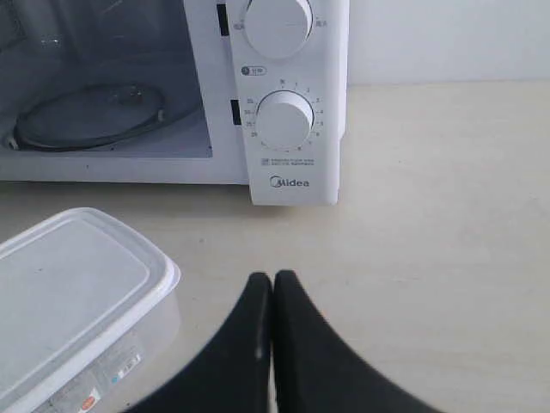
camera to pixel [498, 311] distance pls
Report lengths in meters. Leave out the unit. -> 0.31
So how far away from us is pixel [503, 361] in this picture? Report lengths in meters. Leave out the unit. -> 0.28
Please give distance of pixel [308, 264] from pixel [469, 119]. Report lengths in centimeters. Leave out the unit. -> 32
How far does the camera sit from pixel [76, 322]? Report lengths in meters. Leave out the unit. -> 0.26
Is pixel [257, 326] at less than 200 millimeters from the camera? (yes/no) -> yes
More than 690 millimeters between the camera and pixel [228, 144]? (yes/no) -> no
